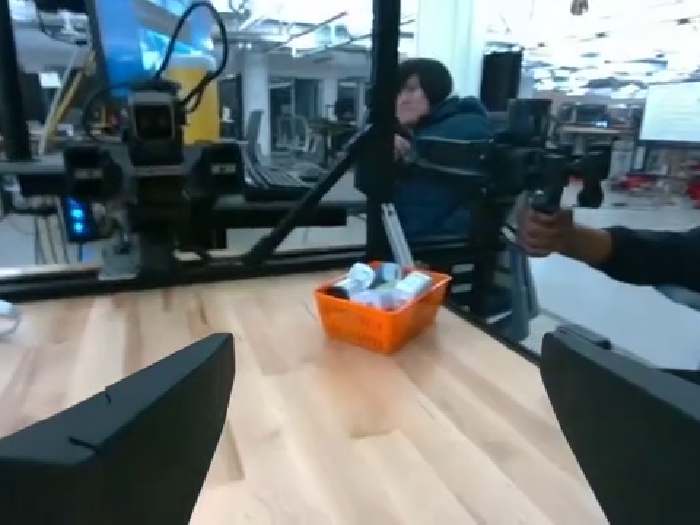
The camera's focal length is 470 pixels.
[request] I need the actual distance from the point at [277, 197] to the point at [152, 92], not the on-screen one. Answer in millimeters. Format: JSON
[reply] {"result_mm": 516}
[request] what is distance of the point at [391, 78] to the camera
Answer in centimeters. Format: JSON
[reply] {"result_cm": 74.8}
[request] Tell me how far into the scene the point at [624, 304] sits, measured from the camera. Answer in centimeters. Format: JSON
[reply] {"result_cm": 286.2}
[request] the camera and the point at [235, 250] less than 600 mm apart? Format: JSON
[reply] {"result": false}
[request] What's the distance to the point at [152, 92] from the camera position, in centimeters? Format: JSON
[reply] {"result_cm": 53.1}
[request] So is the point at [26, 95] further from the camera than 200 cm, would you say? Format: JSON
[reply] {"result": false}
